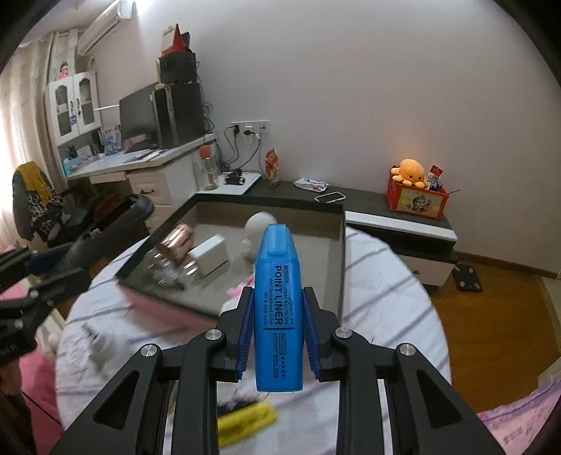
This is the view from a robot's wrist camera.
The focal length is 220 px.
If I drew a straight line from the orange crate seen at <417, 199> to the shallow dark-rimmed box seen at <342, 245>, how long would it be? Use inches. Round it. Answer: ~37 in
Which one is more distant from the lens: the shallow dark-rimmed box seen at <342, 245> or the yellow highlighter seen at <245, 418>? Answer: The shallow dark-rimmed box
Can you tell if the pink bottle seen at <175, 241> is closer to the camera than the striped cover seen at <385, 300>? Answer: No
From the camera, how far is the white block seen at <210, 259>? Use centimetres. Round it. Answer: ~29 cm
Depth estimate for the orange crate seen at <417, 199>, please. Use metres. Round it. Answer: ~0.93 m
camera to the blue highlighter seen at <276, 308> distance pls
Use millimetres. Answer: ~103 mm
